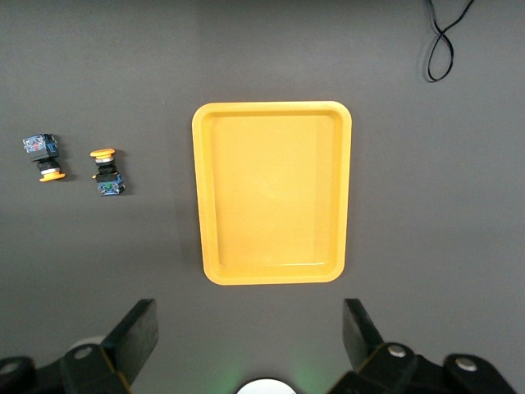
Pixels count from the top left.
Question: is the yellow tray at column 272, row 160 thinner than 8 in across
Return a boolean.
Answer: false

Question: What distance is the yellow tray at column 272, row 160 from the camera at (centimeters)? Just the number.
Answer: 57.2

